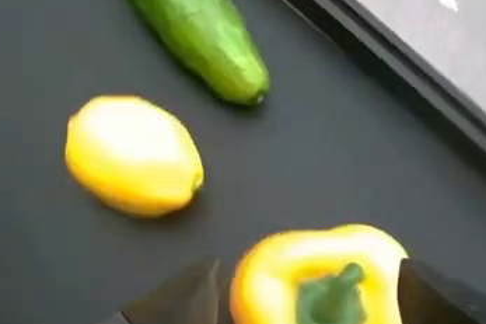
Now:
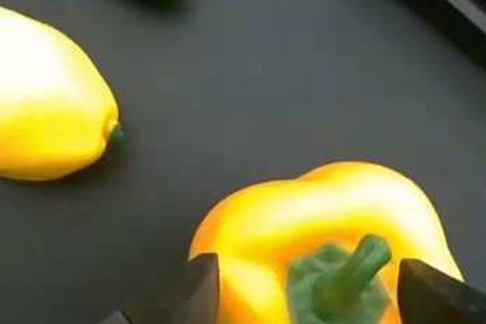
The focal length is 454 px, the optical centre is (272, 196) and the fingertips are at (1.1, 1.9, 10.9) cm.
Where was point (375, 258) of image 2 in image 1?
[352, 277]
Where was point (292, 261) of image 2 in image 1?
[301, 283]
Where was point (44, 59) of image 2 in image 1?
[165, 135]
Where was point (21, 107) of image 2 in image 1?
[144, 163]
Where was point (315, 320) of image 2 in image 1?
out of view
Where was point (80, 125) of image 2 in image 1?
[178, 180]
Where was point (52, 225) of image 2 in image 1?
[146, 251]
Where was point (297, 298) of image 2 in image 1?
[302, 309]
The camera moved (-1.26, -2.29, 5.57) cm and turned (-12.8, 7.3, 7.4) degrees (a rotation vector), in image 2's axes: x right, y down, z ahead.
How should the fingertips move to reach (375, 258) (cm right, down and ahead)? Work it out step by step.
Same point in image 1: (352, 277)
Lens distortion: small
Corrected for the turn = (352, 277) rotated by (12.8, -7.3, -7.4) degrees = (296, 167)
Shift in y = 167 - 258 = -91 px
Pixels from centre = 167 - 196 = -29 px
Depth = (focal length · move down - pixels from centre · move ahead) / shift = (454 · (-2.29) - (-29) · 5.57) / (-91) = (-1039.66 - (-161.53)) / (-91) = -878.13 / (-91) = 9.6 cm
Right of the camera = (x - centre x) · depth / focal length = (375 - 272) · 9.6 / 454 = 2.2 cm
Down from the camera = (y - centre y) · depth / focal length = (258 - 196) · 9.6 / 454 = 1.3 cm
From the fingertips = (right, down, depth) - fingertips = (2.2, 1.3, 9.6) - (1.1, 1.9, 10.9) = (1.1, -0.6, -1.3) cm
Between the fingers? yes
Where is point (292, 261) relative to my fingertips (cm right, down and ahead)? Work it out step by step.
Same point in image 1: (301, 283)
Lens distortion: small
Corrected for the turn = (301, 283) rotated by (12.8, -7.3, -7.4) degrees = (247, 180)
Shift in y = 180 - 261 = -81 px
Pixels from centre = 180 - 196 = -16 px
Depth = (focal length · move down - pixels from centre · move ahead) / shift = (454 · (-2.29) - (-16) · 5.57) / (-81) = (-1039.66 - (-89.12)) / (-81) = -950.54 / (-81) = 11.7 cm
Right of the camera = (x - centre x) · depth / focal length = (292 - 272) · 11.7 / 454 = 0.5 cm
Down from the camera = (y - centre y) · depth / focal length = (261 - 196) · 11.7 / 454 = 1.7 cm
From the fingertips = (right, down, depth) - fingertips = (0.5, 1.7, 11.7) - (1.1, 1.9, 10.9) = (-0.6, -0.2, 0.8) cm
Between the fingers? maybe
